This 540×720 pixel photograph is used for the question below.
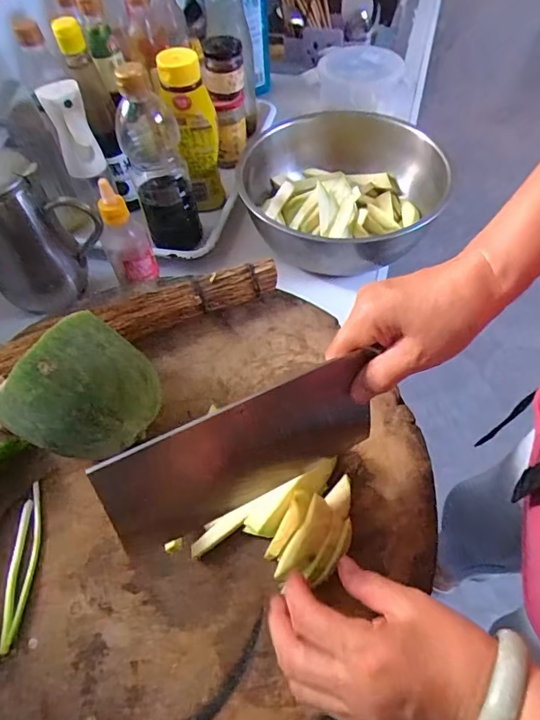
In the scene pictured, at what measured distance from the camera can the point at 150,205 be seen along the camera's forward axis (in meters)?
0.667

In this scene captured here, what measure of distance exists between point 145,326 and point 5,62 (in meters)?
0.508

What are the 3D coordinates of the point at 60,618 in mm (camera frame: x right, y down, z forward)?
(-162, 200, 373)

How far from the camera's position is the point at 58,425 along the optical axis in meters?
0.371

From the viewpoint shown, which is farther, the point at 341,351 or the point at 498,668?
the point at 341,351

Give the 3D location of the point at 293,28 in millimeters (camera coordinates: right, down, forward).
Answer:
(46, -655, 952)

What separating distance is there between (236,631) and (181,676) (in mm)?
48

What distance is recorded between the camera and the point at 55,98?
558mm

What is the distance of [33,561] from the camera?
397mm

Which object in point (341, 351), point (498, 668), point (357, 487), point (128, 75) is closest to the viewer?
point (498, 668)

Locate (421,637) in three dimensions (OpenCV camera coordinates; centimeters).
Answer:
(8.7, 15.9, 27.6)

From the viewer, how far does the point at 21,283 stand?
614 millimetres

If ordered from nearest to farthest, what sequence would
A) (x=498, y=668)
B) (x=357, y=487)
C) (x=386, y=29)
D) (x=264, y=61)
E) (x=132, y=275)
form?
(x=498, y=668), (x=357, y=487), (x=132, y=275), (x=264, y=61), (x=386, y=29)

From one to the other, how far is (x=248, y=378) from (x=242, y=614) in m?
0.215

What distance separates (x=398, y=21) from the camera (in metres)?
1.062

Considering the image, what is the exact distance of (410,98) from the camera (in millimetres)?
902

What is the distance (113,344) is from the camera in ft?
1.309

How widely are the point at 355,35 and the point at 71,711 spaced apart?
1.124 m

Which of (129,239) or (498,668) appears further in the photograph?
(129,239)

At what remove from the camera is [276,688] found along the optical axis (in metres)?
0.340

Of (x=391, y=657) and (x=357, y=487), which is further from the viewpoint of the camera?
(x=357, y=487)

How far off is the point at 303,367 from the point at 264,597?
21.8 centimetres

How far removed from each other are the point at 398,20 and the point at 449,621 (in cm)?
120.2
